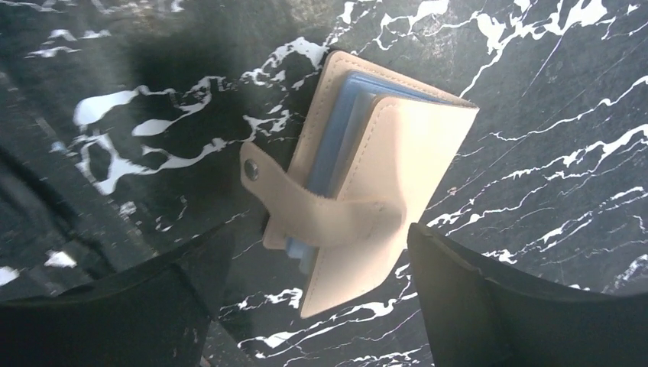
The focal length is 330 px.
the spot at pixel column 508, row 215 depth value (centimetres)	22
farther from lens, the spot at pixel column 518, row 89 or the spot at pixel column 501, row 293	spot at pixel column 518, row 89
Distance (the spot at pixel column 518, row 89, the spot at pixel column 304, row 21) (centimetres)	12
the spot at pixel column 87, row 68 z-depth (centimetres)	12
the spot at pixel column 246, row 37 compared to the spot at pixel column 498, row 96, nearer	spot at pixel column 246, row 37
